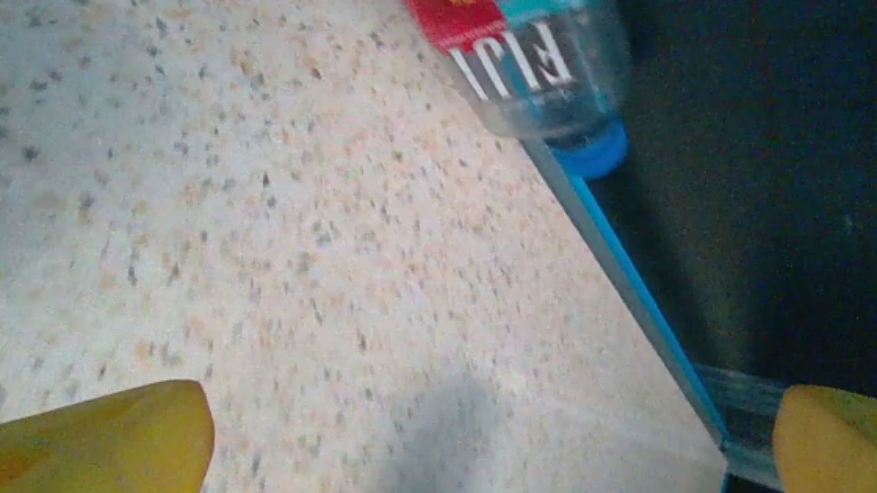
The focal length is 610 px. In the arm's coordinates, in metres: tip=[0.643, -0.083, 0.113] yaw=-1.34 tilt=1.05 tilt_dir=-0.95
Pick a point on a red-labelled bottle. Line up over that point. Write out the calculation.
Red-labelled bottle: at (498, 7)
Spot straight below the gripper: (169, 313)
Gap right in the image ≈ 0.072 m
Gap up in the image ≈ 0.075 m
Image right, in the arm's axes = (cos(yaw), sin(yaw)) = (cos(-1.34), sin(-1.34)) = (0.229, -0.973)
Image up, in the arm's axes = (-sin(yaw), cos(yaw)) = (0.973, 0.229)
Move = gap right * image right + gap up * image up = 0.072 * (0.229, -0.973) + 0.075 * (0.973, 0.229) = (0.089, -0.053) m
Target = tip + move = (0.643, -0.083) + (0.089, -0.053) = (0.732, -0.136) m
Length of the move = sqrt(0.089^2 + (-0.053)^2) = 0.104 m
Lined up to begin with (within 0.02 m)? 0.104 >= 0.02, so no
